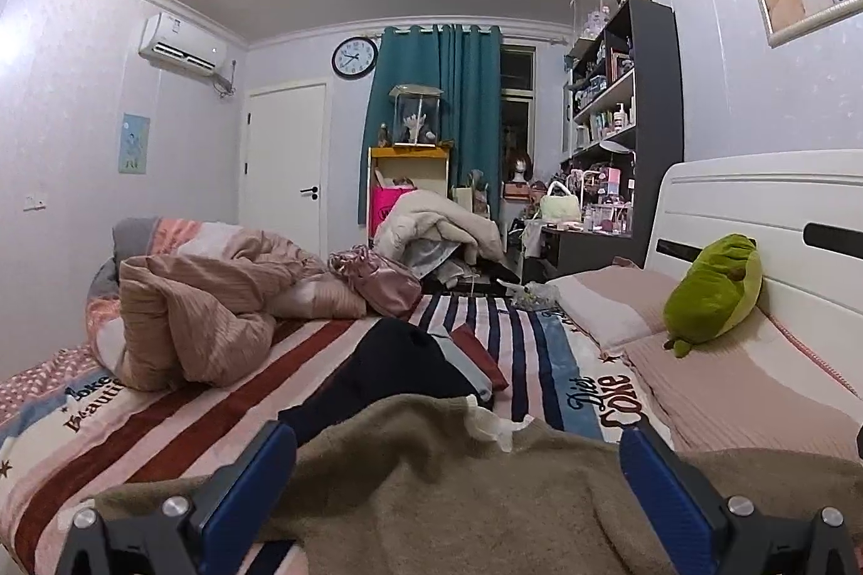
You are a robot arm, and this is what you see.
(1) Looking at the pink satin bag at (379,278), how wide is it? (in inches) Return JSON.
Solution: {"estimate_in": 5.7}
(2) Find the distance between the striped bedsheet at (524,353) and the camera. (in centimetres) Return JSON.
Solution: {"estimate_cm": 97.8}
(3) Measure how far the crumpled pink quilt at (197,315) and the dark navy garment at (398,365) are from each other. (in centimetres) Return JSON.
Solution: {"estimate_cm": 40.9}
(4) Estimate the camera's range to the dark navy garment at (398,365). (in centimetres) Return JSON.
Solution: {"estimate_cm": 53.0}
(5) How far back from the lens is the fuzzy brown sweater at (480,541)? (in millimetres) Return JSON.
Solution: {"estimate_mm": 368}
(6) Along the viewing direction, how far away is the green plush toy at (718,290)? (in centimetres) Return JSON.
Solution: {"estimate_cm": 70.8}
